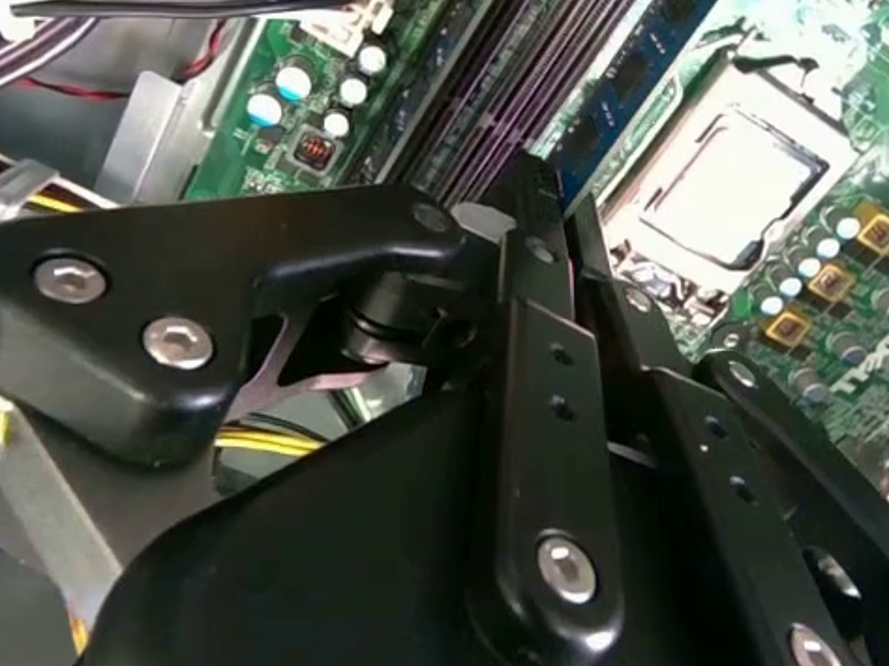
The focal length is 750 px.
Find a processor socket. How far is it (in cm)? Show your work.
Position in the image: (749, 156)
Opposite edges: (654, 261), (799, 101)
Apparent span = √((799 − 654)² + (261 − 101)²) = 216 px
Real span ≈ 5.4 cm
Distance = focal length × real span ÷ apparent span = 750 × 5.4 ÷ 216 = 18.8 cm
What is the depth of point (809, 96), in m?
0.180
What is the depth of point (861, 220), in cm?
19.8
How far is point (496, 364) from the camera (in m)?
0.093
